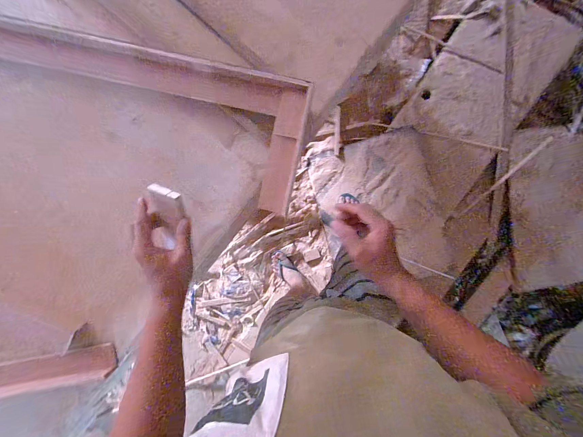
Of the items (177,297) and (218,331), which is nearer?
(177,297)

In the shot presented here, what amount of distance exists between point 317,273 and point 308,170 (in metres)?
0.530

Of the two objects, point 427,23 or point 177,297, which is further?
point 427,23

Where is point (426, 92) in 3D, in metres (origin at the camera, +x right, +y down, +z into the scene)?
(0.691, -0.649, 1.321)

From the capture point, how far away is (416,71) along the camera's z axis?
4.346 feet

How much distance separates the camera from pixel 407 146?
1276mm

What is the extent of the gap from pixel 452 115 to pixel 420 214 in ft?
1.680

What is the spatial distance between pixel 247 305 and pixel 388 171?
1006 mm

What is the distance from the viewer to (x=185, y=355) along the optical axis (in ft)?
4.355

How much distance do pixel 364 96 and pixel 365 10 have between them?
390mm

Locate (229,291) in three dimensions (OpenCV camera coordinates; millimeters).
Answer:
(-329, 389, 1373)

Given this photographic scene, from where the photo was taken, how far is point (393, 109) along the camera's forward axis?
1319 millimetres

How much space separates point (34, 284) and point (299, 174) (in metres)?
1.045

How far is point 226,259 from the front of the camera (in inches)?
52.97

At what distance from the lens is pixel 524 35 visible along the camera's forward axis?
1.283m

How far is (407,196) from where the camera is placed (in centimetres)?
124.4

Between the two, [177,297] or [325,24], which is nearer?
[177,297]

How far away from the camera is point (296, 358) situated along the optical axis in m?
0.292

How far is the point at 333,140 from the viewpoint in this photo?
1321 millimetres

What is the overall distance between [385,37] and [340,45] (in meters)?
0.215

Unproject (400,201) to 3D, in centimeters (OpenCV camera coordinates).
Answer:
(53.7, -8.1, 126.3)
